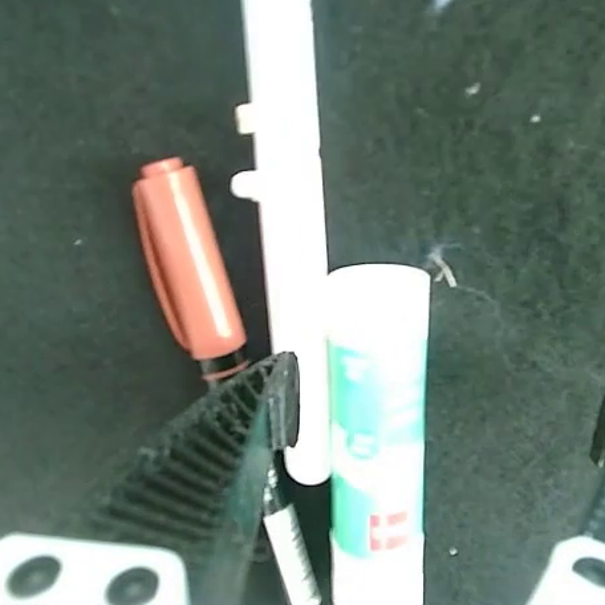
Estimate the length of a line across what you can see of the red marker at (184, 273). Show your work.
Real span ≈ 2.0 cm
Opposite edges: (151, 283), (224, 261)
Apparent span = √((224 - 151)² + (283 - 261)²) = 76 px
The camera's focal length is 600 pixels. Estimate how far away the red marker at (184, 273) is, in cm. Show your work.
Distance = focal length × real span / apparent span = 600 × 2.0 / 76 = 15.8 cm
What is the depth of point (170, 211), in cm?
14.2
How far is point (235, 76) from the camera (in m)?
0.143
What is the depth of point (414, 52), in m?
0.140
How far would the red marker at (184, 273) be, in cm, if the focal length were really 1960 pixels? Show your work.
Distance = focal length × real span / apparent span = 1960 × 2.0 / 76 = 51.6 cm
